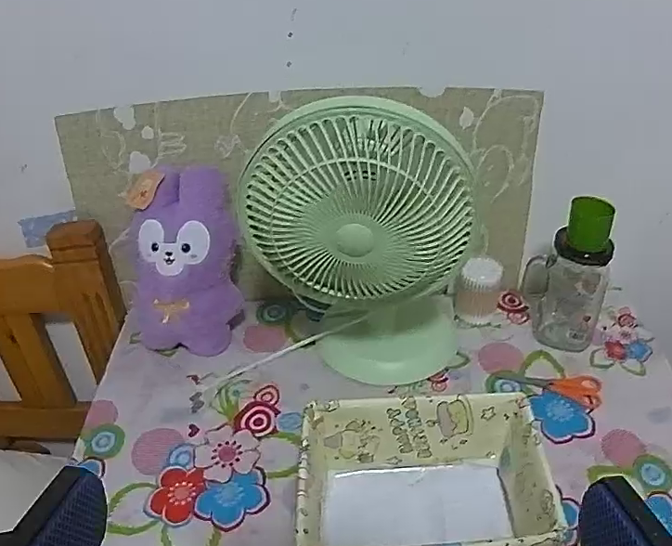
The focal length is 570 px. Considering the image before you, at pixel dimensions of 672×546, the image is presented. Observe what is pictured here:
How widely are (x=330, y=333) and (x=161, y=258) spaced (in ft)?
0.730

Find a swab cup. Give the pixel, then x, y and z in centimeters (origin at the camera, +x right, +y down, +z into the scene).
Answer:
(479,292), at (17.9, 2.3, 69.7)

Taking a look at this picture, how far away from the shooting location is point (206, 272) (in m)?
0.653

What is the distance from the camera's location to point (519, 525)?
44.0 cm

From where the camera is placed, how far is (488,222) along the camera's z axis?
73.7 cm

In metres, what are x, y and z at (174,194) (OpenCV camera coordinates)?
(-0.191, -0.094, 0.657)

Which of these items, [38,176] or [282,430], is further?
[38,176]

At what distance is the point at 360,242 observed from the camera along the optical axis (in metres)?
0.487

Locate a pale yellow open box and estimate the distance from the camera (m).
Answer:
(426, 500), 0.491 m

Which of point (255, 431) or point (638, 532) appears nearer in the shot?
point (638, 532)

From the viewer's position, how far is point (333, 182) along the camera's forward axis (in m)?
0.462

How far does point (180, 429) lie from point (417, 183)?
0.362 metres

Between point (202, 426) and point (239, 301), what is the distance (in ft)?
0.542

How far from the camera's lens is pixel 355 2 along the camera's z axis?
1.908 ft

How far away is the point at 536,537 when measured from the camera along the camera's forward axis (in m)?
0.357

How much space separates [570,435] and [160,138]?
22.84 inches

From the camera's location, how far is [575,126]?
2.183ft

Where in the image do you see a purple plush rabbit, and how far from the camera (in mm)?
(185, 264), 643 mm

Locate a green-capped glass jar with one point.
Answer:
(579, 282)

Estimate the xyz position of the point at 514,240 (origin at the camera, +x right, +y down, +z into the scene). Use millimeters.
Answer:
(244, -45, 754)

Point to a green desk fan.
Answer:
(361, 236)

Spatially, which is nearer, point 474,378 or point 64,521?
point 64,521
